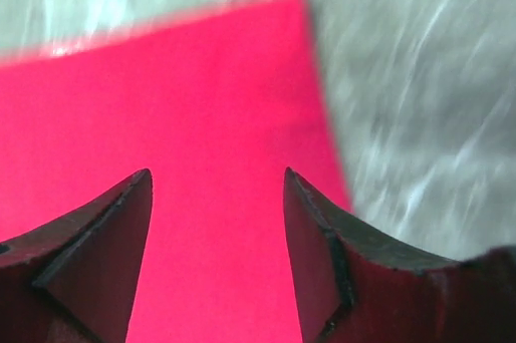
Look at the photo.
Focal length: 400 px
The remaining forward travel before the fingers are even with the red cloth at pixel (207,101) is 5.7 cm.
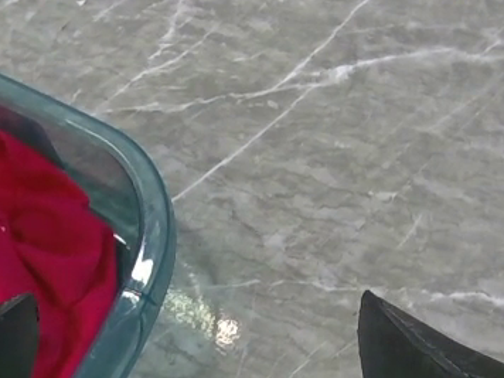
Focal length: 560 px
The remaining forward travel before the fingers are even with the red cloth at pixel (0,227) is 14.5 cm.
